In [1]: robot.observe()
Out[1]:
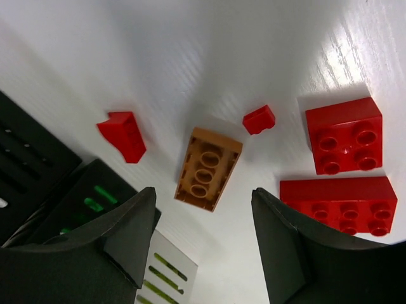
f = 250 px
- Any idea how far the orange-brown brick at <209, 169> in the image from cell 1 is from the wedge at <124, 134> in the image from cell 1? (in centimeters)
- Around 5.8cm, point to point.
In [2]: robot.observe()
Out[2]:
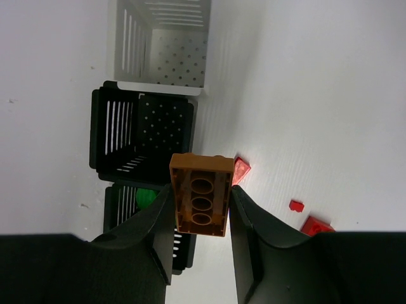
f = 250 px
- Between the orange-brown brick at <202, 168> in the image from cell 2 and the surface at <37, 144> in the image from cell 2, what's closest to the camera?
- Closer: the orange-brown brick at <202, 168> in the image from cell 2
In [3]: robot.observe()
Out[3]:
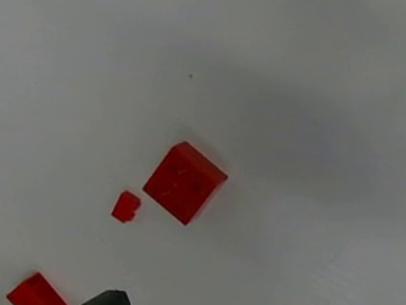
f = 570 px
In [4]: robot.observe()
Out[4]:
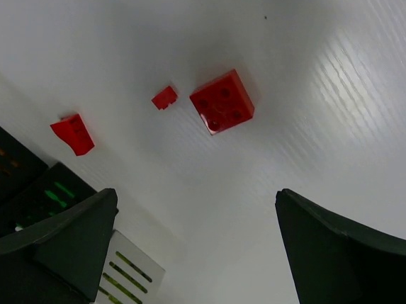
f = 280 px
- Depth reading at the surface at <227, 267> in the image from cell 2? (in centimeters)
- I'd say 34.6cm.
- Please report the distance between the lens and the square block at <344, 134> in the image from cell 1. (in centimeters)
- Close to 11.9cm.
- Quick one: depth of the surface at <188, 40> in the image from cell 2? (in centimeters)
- Its depth is about 29.1cm.
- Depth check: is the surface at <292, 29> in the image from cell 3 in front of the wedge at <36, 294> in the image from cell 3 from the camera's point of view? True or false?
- true
